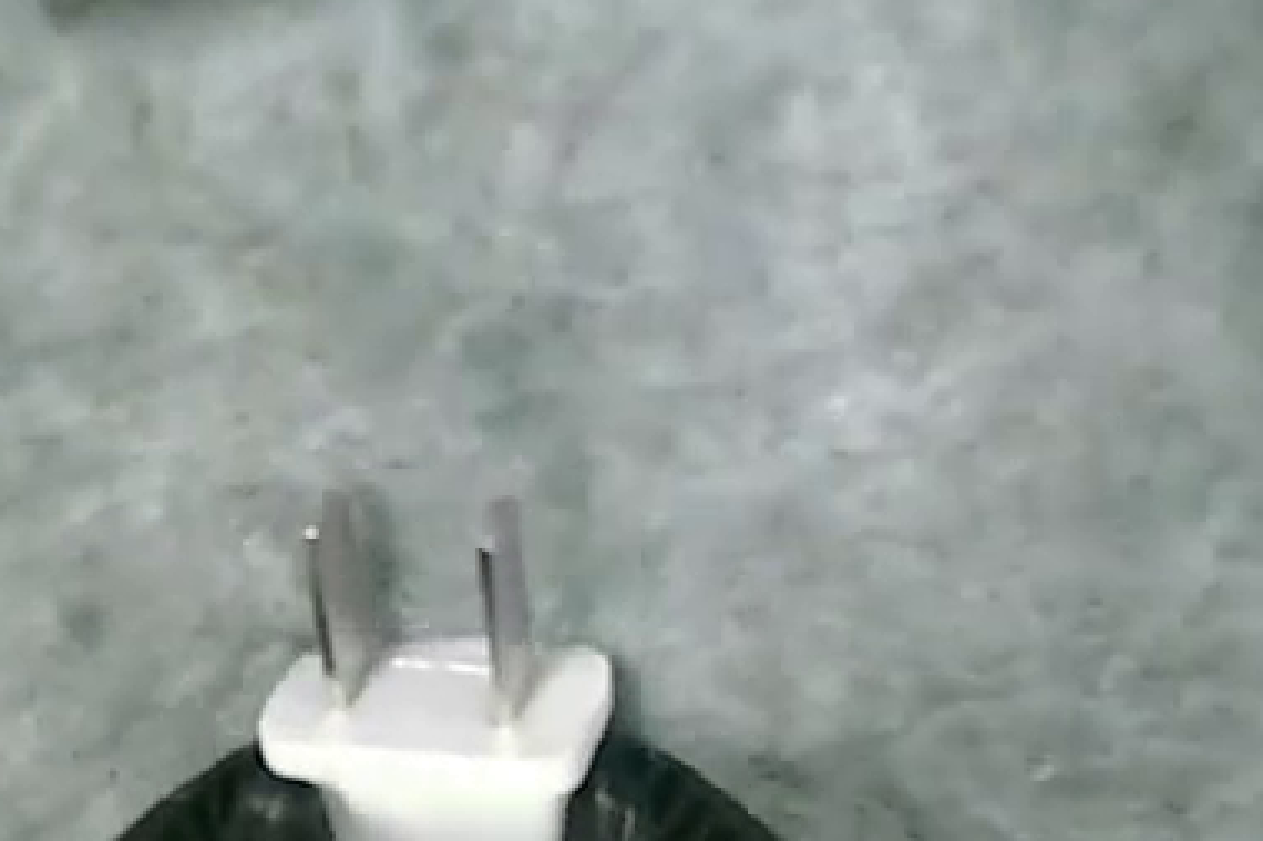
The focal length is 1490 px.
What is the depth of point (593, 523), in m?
0.109
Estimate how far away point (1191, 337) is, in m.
0.104
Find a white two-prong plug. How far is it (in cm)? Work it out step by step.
Pixel: (443, 746)
Opposite edges: (260, 737), (565, 802)
Size in the image = √((565 − 260)² + (802 − 737)²) = 312 px
Real size ≈ 2.3 cm
Distance from the camera = focal length × real size / size in the image = 1490 × 2.3 / 312 = 11.0 cm
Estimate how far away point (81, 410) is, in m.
0.104
